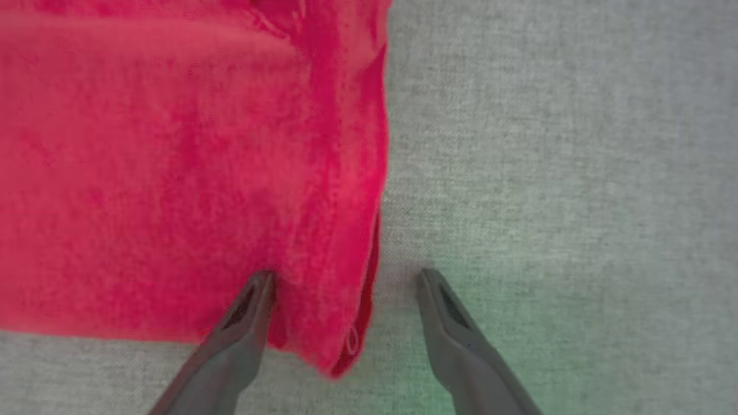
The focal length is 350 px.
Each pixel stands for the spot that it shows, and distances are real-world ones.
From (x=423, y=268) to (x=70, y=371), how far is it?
102mm

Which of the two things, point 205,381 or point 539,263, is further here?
point 539,263

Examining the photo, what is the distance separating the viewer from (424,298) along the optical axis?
9.3cm

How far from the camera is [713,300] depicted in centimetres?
11.1

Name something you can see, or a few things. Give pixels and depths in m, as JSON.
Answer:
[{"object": "red cloth", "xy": [130, 177], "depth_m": 0.089}]

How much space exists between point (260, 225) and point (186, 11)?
0.060 m

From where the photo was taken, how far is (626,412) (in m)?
0.107

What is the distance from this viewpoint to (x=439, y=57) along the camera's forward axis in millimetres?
102

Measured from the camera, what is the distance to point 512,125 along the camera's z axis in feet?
0.341

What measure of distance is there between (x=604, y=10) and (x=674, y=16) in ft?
0.080

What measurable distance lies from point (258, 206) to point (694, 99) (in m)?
0.133

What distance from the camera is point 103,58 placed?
0.286 ft

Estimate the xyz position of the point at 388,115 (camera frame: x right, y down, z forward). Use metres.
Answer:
(0.005, -0.025, 0.099)

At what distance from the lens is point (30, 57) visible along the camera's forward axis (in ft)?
0.278

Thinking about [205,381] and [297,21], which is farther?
[297,21]

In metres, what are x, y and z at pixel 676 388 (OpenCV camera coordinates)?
(0.092, 0.054, 0.109)

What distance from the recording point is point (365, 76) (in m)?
0.096
